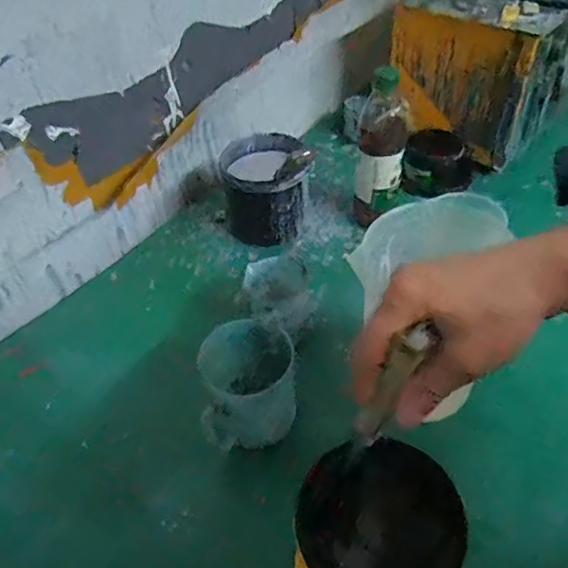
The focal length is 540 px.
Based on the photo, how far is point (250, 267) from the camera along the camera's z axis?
62.9cm

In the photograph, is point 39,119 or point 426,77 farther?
point 426,77

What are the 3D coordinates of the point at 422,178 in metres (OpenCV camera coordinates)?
(0.231, -0.176, 0.894)

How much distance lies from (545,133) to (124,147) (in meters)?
0.670

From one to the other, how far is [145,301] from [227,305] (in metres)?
0.113

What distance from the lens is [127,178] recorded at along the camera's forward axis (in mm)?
774

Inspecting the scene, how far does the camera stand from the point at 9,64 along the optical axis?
588 mm

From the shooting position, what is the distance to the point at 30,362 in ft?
2.210

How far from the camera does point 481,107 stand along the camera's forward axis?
2.886ft

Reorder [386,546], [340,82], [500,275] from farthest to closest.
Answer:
[340,82], [386,546], [500,275]

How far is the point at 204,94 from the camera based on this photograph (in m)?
0.818

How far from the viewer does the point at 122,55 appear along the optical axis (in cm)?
68.3

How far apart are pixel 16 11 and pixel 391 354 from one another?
21.33 inches

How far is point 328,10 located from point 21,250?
2.138 ft

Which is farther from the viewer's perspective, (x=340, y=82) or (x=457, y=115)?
(x=340, y=82)

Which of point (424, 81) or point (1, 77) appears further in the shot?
point (424, 81)

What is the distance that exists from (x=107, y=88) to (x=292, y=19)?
0.363m

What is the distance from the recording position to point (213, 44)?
784 mm

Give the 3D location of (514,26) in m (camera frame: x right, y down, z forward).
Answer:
(0.318, -0.356, 0.740)

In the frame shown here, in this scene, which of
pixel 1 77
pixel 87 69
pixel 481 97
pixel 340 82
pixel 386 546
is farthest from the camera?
pixel 340 82

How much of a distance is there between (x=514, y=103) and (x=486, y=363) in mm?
676

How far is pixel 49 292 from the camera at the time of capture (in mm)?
756

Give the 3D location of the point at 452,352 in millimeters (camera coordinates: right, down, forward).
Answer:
(97, 40, 309)
